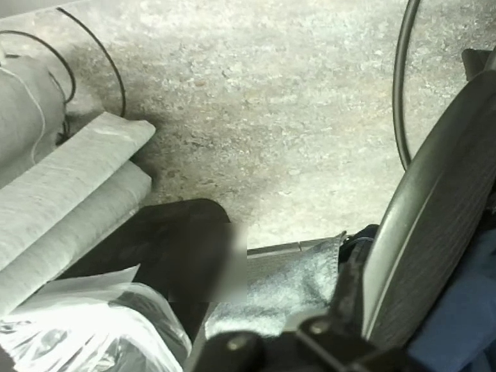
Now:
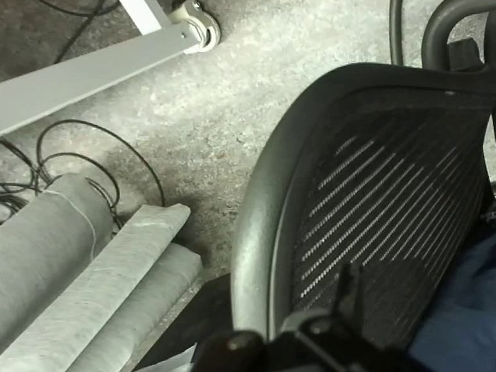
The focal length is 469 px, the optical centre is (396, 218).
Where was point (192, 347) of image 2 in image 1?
[134, 268]
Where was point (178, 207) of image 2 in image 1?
[144, 124]
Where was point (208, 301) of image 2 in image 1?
[149, 226]
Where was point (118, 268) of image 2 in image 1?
[76, 171]
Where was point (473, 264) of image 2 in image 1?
[490, 245]
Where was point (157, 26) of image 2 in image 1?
out of view
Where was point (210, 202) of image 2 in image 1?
[175, 127]
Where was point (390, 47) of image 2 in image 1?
[400, 30]
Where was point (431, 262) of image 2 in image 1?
[465, 236]
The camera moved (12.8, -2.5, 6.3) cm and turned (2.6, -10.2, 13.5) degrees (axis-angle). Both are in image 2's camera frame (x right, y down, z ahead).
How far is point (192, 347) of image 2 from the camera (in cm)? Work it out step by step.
Match in image 1: (134, 268)
Lens distortion: small
With the camera's turn undone = (134, 268) rotated by (-2.6, 10.2, -13.5) degrees = (252, 332)
Parallax in x = 252 - 192 = 60 px
Pixels from centre = 252 - 396 = -144 px
Depth = (focal length × move right - pixels from centre × move ahead) / parallax = (469 × 12.8 - (-144) × 6.3) / 60 = (6003.2 - (-907.2)) / 60 = 6910.4 / 60 = 115.2 cm
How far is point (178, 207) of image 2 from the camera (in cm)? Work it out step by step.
Match in image 1: (144, 124)
Lens distortion: small
With the camera's turn undone = (144, 124) rotated by (-2.6, 10.2, -13.5) degrees = (233, 199)
Parallax in x = 233 - 178 = 55 px
Pixels from centre = 233 - 396 = -163 px
Depth = (focal length × move right - pixels from centre × move ahead) / parallax = (469 × 12.8 - (-163) × 6.3) / 55 = (6003.2 - (-1026.9)) / 55 = 7030.1 / 55 = 127.8 cm
